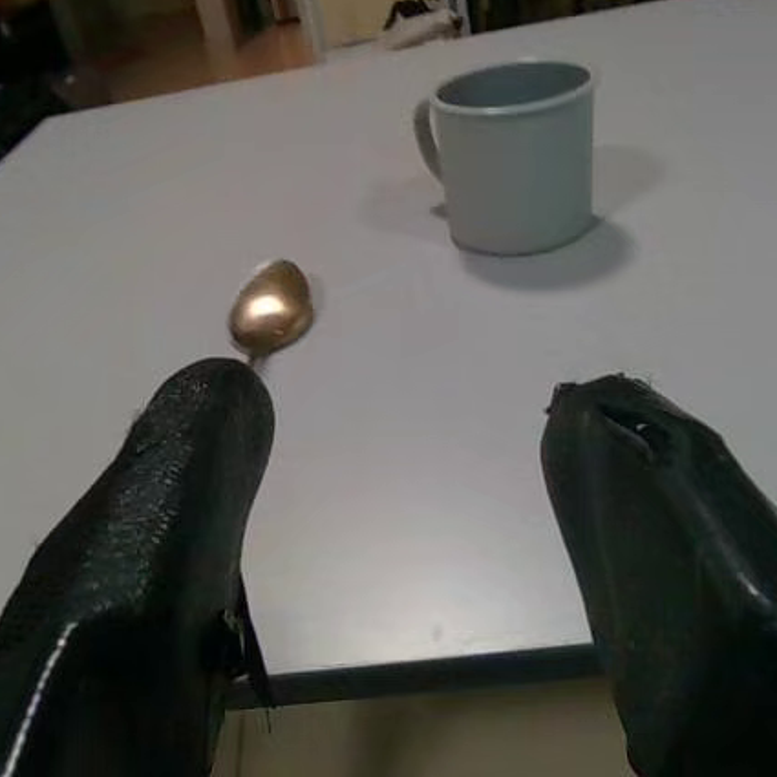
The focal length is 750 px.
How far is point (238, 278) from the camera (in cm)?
37.7
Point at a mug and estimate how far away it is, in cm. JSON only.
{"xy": [510, 147], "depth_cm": 33.1}
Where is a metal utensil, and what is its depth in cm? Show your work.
Location: (271, 315)
Edges: (230, 334), (308, 285)
Apparent size = √((308 - 230)² + (334 - 285)²) = 92 px
True size ≈ 4.3 cm
Depth = focal length × true size / apparent size = 750 × 4.3 / 92 = 35.1 cm
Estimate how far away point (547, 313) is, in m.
0.312
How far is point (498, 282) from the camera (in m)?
0.338
